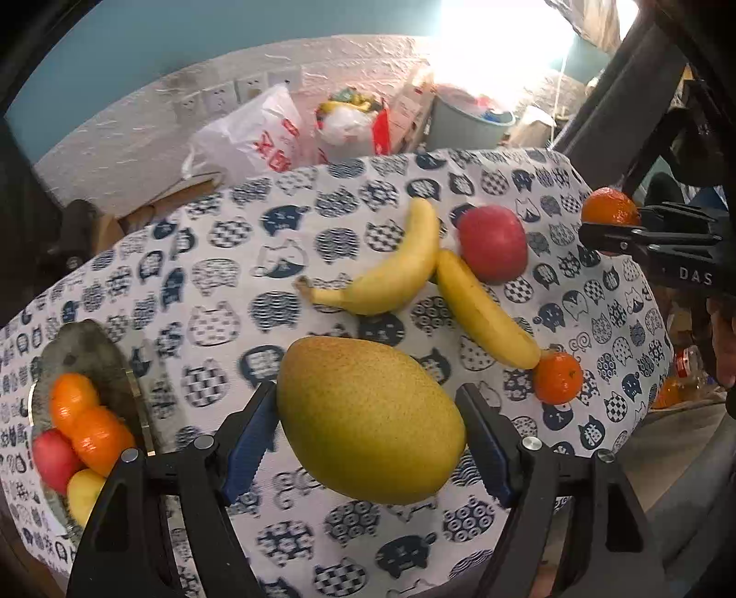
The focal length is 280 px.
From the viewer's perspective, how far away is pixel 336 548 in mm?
150

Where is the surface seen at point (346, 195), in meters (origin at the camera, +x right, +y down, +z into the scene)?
(-0.020, -0.116, 0.268)

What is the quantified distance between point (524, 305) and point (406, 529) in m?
0.239

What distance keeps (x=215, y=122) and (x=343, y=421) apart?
2.325ft

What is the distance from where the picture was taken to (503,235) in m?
0.216

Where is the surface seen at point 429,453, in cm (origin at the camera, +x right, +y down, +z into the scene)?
(2.0, 4.4, 7.7)

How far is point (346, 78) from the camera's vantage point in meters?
0.571

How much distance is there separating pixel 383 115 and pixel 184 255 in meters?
0.571

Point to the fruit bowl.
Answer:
(92, 349)

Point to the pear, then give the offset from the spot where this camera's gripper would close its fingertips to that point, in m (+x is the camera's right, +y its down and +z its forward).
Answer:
(368,419), offset (0.001, -0.003, -0.051)

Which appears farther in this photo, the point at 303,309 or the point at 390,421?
the point at 303,309

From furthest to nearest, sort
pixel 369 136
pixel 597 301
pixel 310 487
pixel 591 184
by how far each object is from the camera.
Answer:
1. pixel 369 136
2. pixel 591 184
3. pixel 597 301
4. pixel 310 487

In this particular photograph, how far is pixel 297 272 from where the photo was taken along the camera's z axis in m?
0.240

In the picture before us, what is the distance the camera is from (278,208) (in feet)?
0.833

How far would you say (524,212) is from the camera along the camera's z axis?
311 millimetres

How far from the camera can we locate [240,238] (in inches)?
9.36

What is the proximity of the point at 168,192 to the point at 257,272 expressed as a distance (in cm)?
76.6

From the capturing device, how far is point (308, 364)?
96mm

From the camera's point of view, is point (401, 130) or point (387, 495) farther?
point (401, 130)
